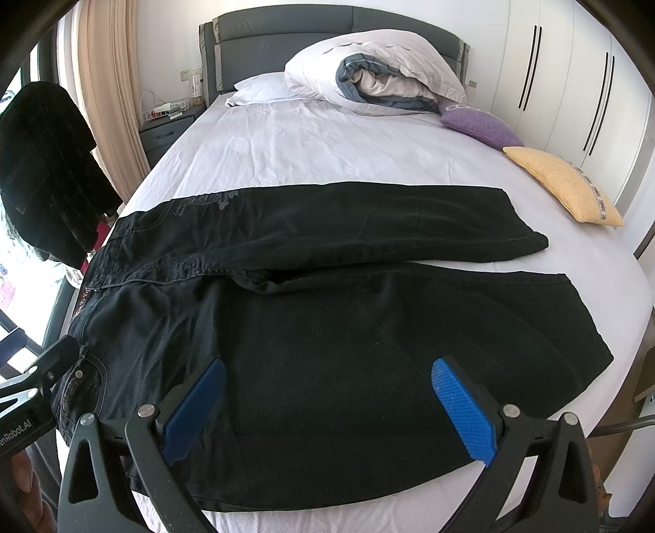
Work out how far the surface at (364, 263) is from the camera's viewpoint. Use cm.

26.0 cm.

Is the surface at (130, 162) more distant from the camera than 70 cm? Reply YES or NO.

YES.

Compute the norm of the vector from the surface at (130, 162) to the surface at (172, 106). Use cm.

48.3 cm.

